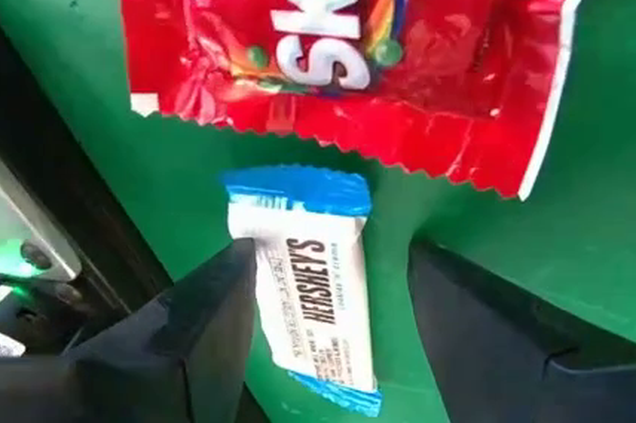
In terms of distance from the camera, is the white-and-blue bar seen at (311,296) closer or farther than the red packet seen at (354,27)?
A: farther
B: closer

A

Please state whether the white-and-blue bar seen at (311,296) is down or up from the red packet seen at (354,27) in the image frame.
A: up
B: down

B

